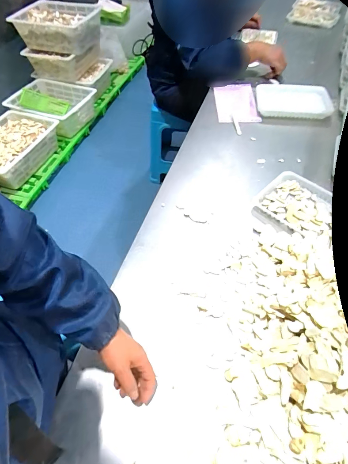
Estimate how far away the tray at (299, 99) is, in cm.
96.9
